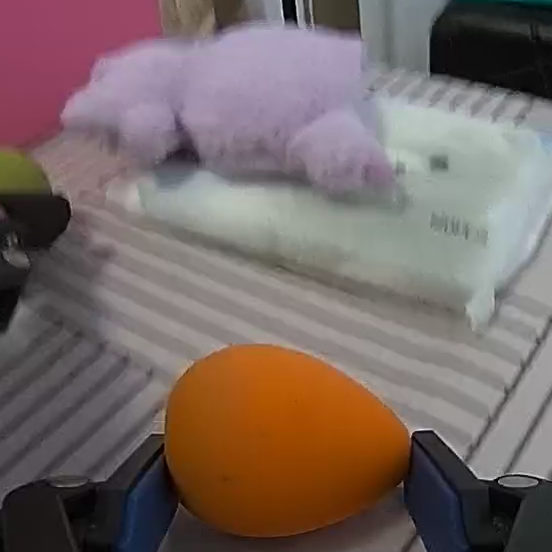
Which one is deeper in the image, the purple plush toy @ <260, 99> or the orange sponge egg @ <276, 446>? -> the purple plush toy
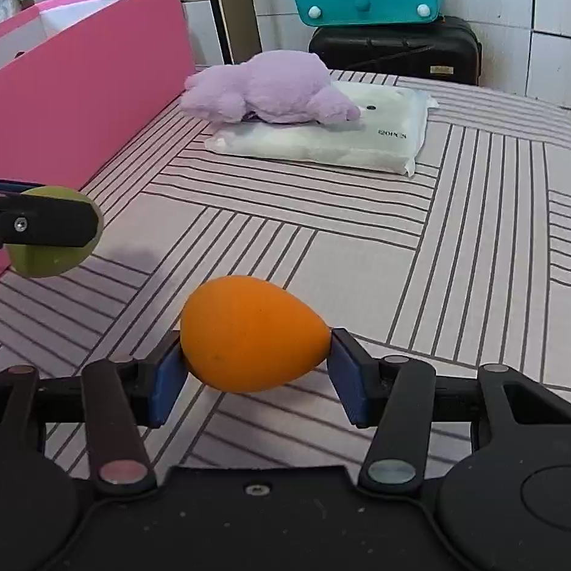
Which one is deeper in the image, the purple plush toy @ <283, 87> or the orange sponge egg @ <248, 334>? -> the purple plush toy
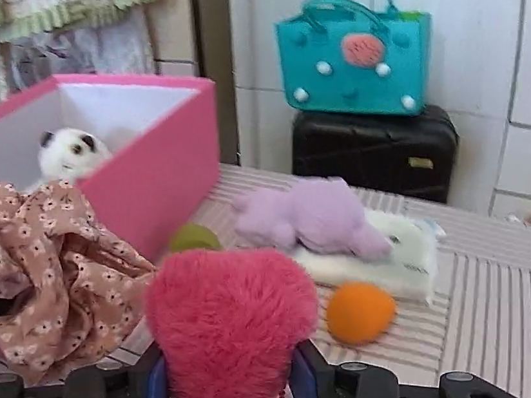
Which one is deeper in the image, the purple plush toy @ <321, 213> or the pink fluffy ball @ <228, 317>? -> the purple plush toy
